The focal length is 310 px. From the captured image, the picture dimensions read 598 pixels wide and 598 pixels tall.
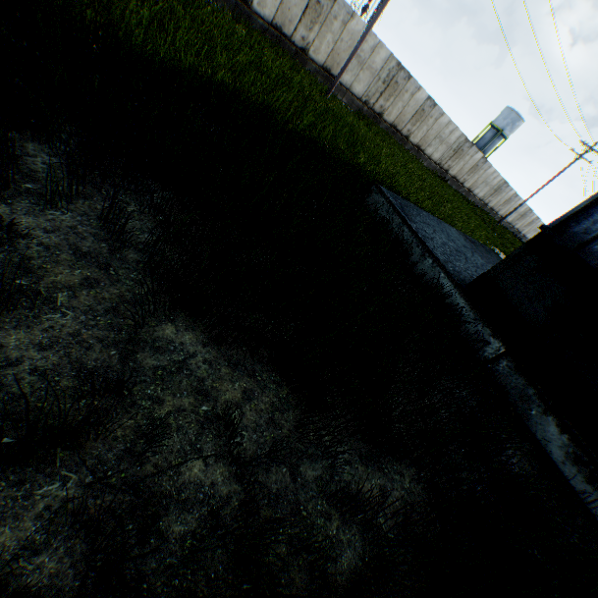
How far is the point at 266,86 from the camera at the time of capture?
8.64m

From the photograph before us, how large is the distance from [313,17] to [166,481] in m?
21.2

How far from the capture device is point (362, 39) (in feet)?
45.3

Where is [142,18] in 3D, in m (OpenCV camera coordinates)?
(-2.88, -5.17, 5.88)

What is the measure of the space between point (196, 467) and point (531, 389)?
508 cm

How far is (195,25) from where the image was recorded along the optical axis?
8.06 meters

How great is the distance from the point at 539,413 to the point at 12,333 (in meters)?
6.18

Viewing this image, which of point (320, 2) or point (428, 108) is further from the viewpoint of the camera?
point (428, 108)

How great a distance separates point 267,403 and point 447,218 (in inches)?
538

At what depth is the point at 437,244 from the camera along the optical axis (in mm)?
6869

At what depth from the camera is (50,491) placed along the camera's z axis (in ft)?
4.84

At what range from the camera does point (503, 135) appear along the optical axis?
181ft

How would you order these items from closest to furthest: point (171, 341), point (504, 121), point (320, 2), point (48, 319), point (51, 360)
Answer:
point (51, 360), point (48, 319), point (171, 341), point (320, 2), point (504, 121)

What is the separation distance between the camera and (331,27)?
16.9 m

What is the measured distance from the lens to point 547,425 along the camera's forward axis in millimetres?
4597

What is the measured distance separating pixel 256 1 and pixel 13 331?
19249 mm

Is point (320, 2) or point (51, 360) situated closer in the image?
point (51, 360)

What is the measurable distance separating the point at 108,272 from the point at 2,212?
770mm

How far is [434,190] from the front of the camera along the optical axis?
16.9 m

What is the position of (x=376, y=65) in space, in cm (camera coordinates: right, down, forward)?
(473, -1422, 1931)

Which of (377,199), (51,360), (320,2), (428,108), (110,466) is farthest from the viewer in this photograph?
(428,108)

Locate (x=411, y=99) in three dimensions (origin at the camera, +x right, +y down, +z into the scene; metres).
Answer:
(7.90, -13.91, 22.12)
